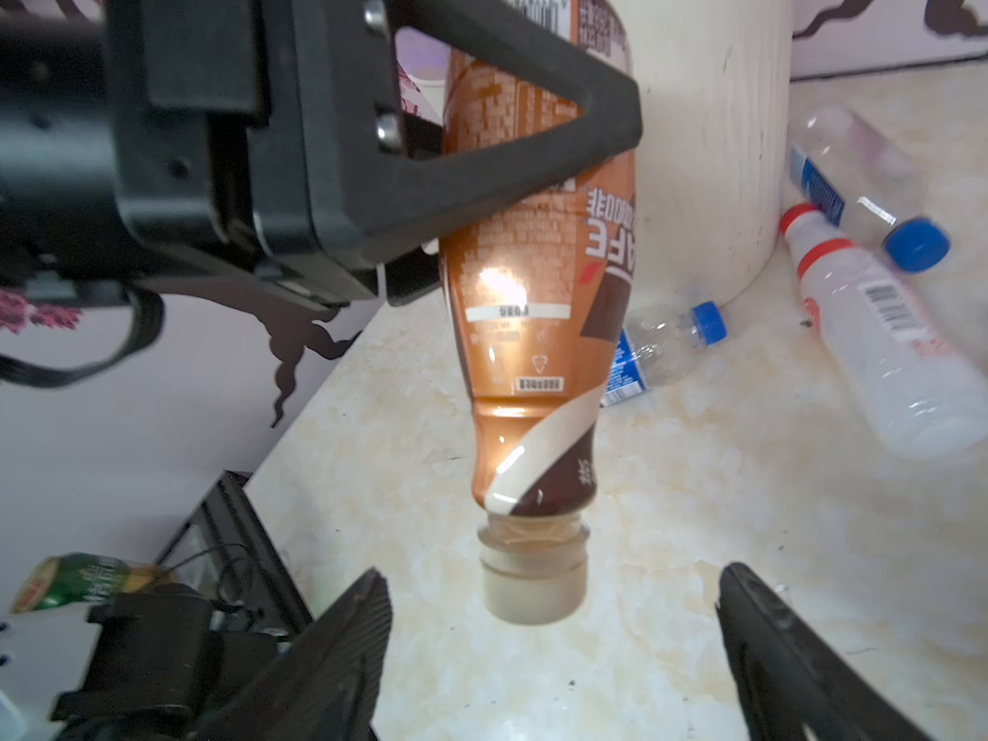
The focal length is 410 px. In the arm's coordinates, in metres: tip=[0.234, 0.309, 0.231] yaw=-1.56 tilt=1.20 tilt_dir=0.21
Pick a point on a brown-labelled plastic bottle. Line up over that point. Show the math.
Brown-labelled plastic bottle: at (534, 289)
Spot straight below the gripper: (580, 603)
Error right in the image ~ 0.013 m, ignoring height (the point only appears left of the landing spot because of the viewpoint)
Error up in the image ~ 0.056 m
Image right, in the arm's axes = (cos(yaw), sin(yaw)) = (cos(-1.56), sin(-1.56)) = (0.011, -1.000)
Image up, in the arm's axes = (-sin(yaw), cos(yaw)) = (1.000, 0.011)
Move = error right * image right + error up * image up = 0.013 * (0.011, -1.000) + 0.056 * (1.000, 0.011) = (0.056, -0.012) m
Goal = tip + move = (0.234, 0.309) + (0.056, -0.012) = (0.290, 0.297) m
Length of the move = sqrt(0.056**2 + (-0.012)**2) = 0.057 m
Lined up before the move (within 0.02 m)? 0.057 >= 0.02, so no
